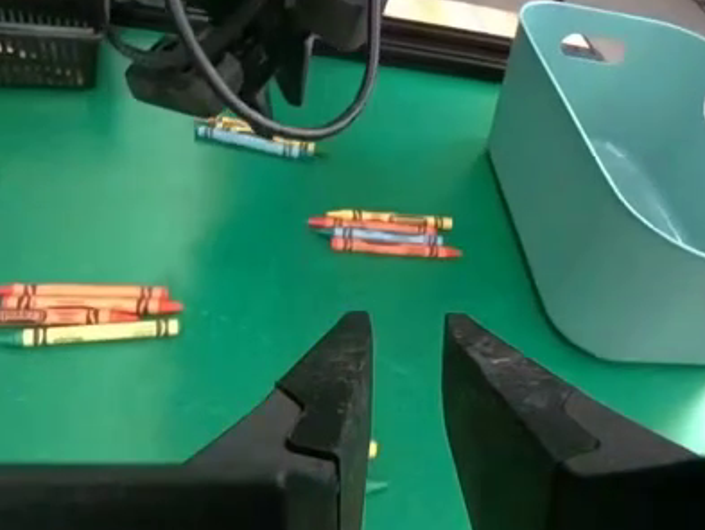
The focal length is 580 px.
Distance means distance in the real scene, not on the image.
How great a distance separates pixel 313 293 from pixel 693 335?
228 mm

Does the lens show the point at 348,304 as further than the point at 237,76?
Yes

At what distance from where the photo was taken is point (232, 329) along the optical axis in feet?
1.11

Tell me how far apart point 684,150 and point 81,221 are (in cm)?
47.2

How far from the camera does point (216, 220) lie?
1.284 feet

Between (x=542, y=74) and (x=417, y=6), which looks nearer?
(x=542, y=74)

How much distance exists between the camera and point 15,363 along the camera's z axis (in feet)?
0.98

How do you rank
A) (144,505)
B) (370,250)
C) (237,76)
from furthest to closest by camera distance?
(370,250) → (237,76) → (144,505)

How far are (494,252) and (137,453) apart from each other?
0.27 metres

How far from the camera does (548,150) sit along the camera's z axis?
0.38m

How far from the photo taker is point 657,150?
1.683 feet

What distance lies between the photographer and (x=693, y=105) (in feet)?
1.58

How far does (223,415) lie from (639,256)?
0.750ft

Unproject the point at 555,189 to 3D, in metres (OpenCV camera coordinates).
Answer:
(0.129, -0.048, 0.368)

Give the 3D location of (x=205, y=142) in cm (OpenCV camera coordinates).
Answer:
(-11.1, -9.2, 44.0)

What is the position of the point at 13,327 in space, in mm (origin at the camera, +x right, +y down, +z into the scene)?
(-179, 33, 311)

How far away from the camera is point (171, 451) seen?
28.6cm

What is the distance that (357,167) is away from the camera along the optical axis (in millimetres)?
458

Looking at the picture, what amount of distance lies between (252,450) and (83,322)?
28.8 cm

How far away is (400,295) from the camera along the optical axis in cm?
38.1

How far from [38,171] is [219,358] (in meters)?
0.19

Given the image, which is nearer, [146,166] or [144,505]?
[144,505]

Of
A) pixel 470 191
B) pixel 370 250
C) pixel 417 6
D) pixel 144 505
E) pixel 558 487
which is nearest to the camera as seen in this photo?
pixel 144 505
